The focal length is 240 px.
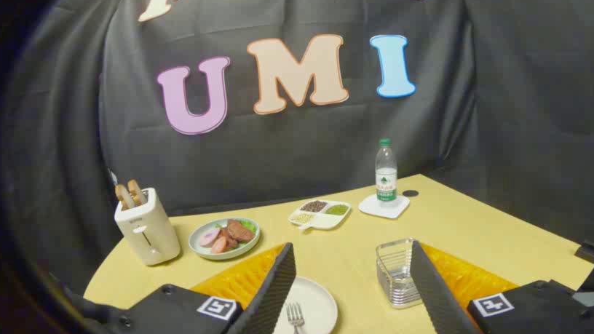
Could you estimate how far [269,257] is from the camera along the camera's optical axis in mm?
131

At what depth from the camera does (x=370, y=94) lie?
90.9cm

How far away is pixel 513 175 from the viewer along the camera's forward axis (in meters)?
0.723

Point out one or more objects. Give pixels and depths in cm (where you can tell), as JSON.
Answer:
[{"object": "white plate", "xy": [319, 312], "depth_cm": 33.2}, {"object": "water bottle", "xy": [386, 174]}, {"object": "orange mat", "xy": [468, 276], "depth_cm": 8.1}, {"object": "white toaster", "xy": [146, 227]}, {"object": "wire cutlery holder", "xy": [397, 272]}, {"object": "divided snack tray", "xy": [320, 214], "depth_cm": 73.0}]

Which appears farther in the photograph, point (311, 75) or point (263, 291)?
point (311, 75)

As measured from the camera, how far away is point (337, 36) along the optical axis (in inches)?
32.50

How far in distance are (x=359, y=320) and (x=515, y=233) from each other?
0.446 metres

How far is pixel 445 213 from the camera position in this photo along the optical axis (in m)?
0.581

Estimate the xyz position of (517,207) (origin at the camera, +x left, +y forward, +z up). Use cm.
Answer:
(-95.2, 70.9, -23.1)

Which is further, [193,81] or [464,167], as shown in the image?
[464,167]

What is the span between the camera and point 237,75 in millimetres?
841

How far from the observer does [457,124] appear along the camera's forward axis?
0.928m

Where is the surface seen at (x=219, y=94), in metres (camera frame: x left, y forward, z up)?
(0.313, 0.853, 0.307)

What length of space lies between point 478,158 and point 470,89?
408mm

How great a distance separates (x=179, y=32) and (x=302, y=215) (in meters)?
0.976

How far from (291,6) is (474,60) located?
91.3cm

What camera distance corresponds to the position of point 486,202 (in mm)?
908

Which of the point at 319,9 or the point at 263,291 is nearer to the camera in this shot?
the point at 263,291
